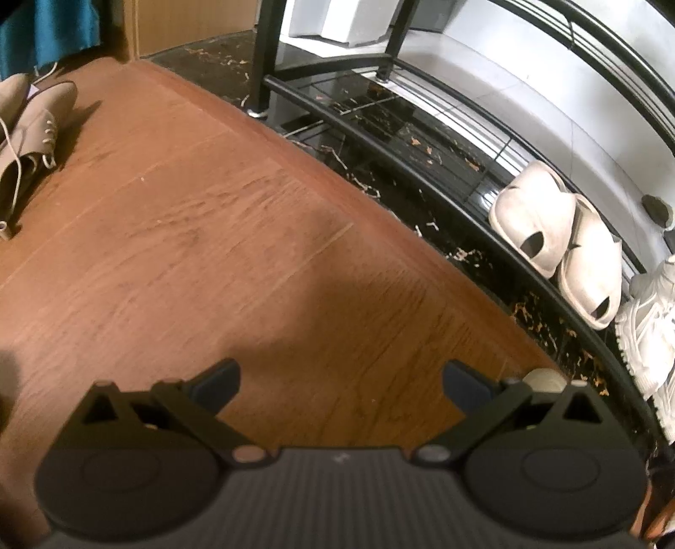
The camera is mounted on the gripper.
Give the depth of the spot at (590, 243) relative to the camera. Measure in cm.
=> 25.3 cm
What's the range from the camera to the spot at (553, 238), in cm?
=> 24.3 cm
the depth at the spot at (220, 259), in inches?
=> 9.3 in
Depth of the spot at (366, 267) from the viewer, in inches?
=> 10.5 in
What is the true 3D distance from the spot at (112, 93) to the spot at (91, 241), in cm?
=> 32.1 cm
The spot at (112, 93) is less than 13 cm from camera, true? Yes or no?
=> No
